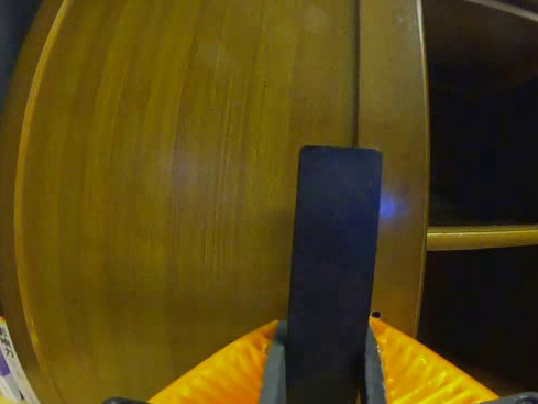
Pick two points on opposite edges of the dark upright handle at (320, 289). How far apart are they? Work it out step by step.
Actual size: about 2.8 cm
Edges: (289, 287), (372, 295)
Size in the image = sqrt((372 - 289)^2 + (295 - 287)^2) = 83 px
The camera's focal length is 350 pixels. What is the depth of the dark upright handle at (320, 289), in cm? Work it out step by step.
Depth = focal length * actual size / size in the image = 350 * 2.8 / 83 = 11.8 cm
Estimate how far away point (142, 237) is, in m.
0.158
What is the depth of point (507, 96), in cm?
48.7
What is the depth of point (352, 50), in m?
0.161
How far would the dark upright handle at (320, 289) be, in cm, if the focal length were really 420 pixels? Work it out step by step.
Depth = focal length * actual size / size in the image = 420 * 2.8 / 83 = 14.2 cm
